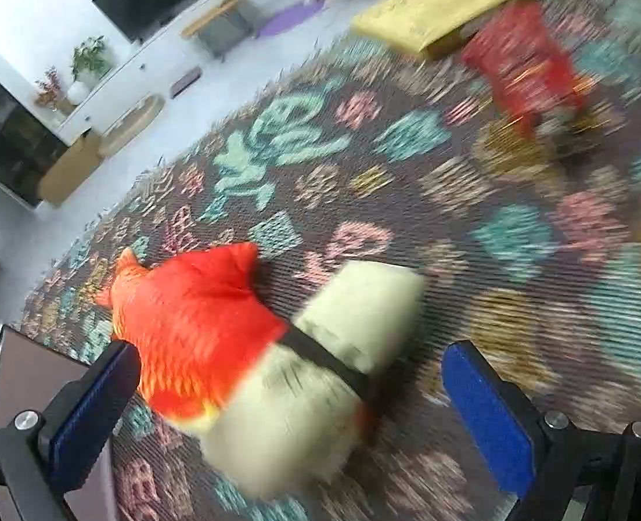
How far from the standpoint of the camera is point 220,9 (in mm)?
1894

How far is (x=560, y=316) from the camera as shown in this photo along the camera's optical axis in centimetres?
11.7

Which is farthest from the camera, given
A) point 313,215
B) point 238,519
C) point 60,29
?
point 60,29

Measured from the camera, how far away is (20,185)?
2.524 metres

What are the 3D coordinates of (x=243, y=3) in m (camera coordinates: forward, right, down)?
(2.070, -0.518, -1.845)

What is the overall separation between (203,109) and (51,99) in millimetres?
1685

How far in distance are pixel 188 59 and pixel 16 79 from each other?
1583mm

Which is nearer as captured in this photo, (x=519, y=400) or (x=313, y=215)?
(x=519, y=400)

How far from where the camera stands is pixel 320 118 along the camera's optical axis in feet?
0.808

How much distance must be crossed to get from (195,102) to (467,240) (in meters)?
2.208

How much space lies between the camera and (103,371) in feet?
0.290

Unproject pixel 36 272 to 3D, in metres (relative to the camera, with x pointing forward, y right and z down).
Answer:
(1.925, -1.949, 0.111)

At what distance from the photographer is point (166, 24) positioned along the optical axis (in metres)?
2.093

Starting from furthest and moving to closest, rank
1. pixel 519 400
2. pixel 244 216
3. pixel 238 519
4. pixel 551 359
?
pixel 244 216 > pixel 238 519 > pixel 551 359 > pixel 519 400

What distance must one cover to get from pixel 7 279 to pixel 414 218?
3.442m

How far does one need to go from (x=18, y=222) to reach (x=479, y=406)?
164.22 inches

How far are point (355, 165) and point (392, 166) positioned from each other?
24 millimetres

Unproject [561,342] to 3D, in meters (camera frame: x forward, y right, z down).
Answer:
(0.112, 0.092, 0.032)

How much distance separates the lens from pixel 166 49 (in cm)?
218.0

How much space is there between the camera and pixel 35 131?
223.5cm

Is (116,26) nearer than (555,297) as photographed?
No

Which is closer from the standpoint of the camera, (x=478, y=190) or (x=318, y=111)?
(x=478, y=190)

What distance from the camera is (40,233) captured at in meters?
2.275
